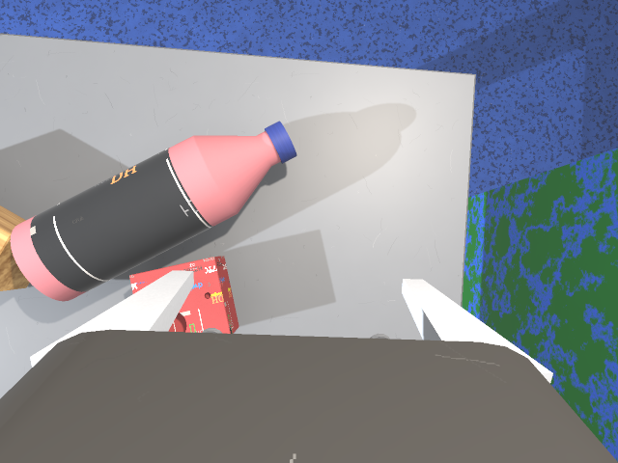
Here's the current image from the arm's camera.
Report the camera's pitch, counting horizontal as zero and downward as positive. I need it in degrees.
Roughly 87°.
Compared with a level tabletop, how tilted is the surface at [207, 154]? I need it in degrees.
Roughly 30°.
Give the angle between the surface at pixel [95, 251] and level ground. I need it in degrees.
Roughly 30°.
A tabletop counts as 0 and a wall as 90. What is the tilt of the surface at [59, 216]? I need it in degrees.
Roughly 30°.
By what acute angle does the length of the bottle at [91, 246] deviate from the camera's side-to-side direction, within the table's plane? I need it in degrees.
Roughly 28°.
